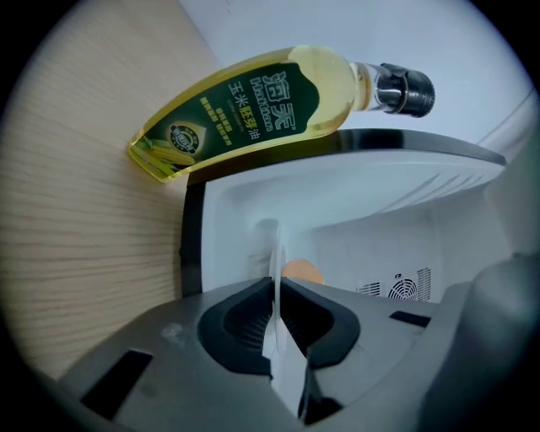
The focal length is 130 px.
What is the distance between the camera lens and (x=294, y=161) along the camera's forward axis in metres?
0.067

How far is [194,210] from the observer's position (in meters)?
0.078

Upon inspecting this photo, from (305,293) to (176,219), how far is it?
11.6 centimetres

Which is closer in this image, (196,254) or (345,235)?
(196,254)

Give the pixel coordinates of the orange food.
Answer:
(302, 272)

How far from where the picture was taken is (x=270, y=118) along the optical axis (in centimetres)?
4.9

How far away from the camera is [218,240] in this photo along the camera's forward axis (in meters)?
0.078

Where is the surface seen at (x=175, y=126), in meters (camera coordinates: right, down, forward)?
(-0.049, -0.045, 0.047)

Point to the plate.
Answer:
[276,274]

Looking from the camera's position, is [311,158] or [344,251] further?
[344,251]

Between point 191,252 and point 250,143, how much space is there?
7.6 cm

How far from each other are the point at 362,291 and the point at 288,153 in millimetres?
272

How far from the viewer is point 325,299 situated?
6.4 cm

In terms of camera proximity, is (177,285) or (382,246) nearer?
(177,285)

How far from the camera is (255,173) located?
0.240 feet

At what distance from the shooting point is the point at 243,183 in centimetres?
7.7

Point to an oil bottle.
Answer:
(253, 110)

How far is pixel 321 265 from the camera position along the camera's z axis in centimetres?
21.8

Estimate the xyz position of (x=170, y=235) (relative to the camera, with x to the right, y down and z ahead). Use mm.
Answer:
(-83, 17, 87)

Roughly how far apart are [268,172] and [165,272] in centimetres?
10.7
